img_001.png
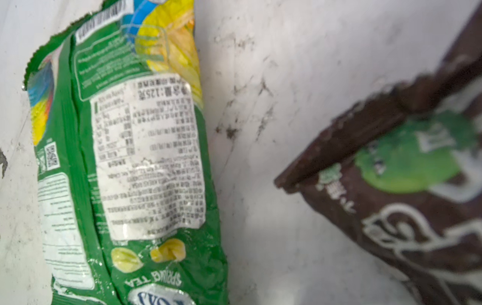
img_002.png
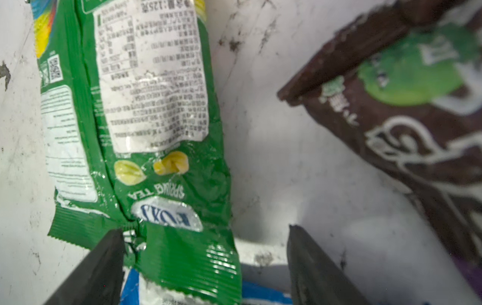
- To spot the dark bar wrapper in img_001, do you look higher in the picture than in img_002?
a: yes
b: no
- b
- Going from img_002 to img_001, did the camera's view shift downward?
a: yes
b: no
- b
